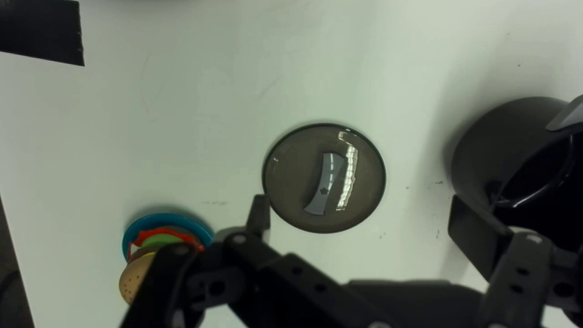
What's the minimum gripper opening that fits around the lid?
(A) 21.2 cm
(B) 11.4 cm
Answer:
(B)
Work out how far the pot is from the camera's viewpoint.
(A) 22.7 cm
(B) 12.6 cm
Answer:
(A)
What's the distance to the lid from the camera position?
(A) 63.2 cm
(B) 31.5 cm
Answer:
(B)
